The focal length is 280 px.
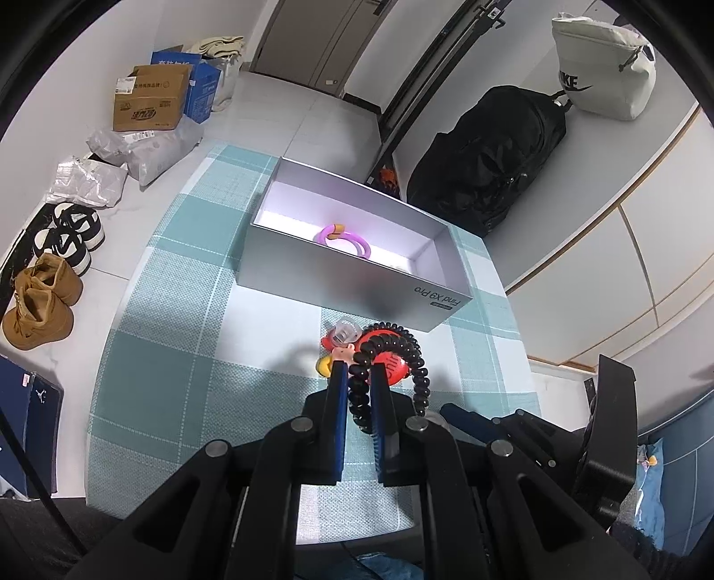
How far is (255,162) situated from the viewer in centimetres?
28.3

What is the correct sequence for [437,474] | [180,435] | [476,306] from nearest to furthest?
[437,474]
[180,435]
[476,306]

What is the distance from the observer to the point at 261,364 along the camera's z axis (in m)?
0.173

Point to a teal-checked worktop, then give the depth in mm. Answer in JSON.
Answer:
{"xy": [169, 321], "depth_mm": 154}

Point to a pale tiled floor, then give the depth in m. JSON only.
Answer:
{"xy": [277, 111], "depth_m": 1.283}

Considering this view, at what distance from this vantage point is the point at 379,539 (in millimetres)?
137

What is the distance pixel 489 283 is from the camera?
14.69 inches

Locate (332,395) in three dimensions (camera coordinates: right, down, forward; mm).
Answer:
(-8, 32, 93)

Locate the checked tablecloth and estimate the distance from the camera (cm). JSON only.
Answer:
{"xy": [178, 357], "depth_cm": 14.7}

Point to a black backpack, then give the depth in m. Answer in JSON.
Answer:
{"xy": [496, 169], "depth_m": 0.448}

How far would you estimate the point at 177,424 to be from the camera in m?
0.126

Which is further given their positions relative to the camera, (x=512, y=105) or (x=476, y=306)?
(x=512, y=105)

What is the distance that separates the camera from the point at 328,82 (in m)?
1.755

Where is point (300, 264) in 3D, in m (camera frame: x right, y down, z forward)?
(-0.037, -0.027, 0.180)

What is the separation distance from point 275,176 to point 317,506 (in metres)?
0.252

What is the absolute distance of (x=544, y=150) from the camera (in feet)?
1.262

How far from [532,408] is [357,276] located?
278 mm

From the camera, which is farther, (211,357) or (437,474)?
(211,357)

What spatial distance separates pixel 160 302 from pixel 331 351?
0.132m

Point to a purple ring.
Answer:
[343,238]

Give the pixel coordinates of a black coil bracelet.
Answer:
[393,362]

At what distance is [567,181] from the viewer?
1.292 ft

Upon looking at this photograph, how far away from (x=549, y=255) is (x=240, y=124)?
4.553 ft
